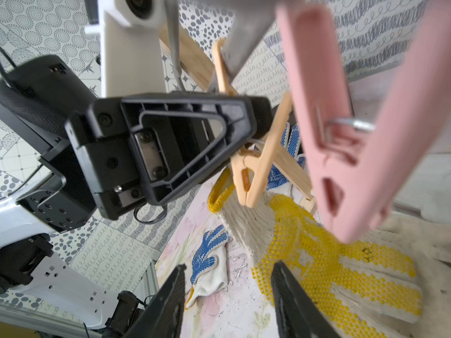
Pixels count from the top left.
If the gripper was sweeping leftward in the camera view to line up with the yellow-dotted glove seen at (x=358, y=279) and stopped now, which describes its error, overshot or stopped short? overshot
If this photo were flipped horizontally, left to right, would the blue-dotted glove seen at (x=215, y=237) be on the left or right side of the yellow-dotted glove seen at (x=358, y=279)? right
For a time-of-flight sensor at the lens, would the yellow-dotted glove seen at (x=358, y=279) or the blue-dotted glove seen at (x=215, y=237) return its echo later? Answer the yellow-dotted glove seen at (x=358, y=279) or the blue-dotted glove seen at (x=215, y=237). the blue-dotted glove
